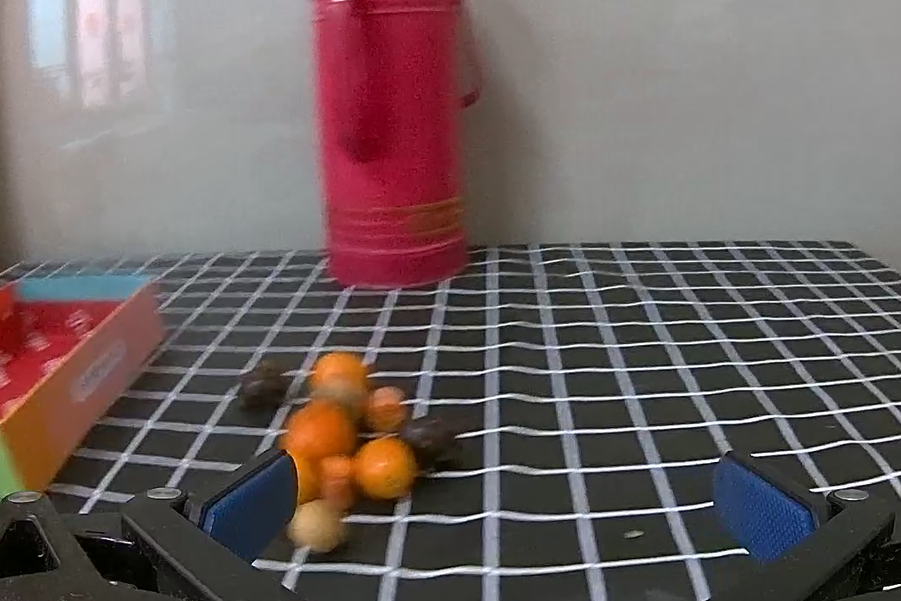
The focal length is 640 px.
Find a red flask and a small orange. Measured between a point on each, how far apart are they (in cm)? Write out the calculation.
Red flask: at (387, 9), depth ≈ 50.0 cm
Small orange: at (387, 468), depth ≈ 30.6 cm
Gap in the image plane ≈ 33.8 cm
Depth gap = 50.0 - 30.6 = 19.4 cm
Total distance = sqrt(gap in the image plane^2 + depth gap^2) = sqrt(33.8^2 + 19.4^2) = 39.0 cm
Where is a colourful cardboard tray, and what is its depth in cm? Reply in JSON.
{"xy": [6, 388], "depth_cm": 38.2}
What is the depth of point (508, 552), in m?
0.279
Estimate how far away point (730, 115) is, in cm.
68.9
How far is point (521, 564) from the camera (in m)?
0.272
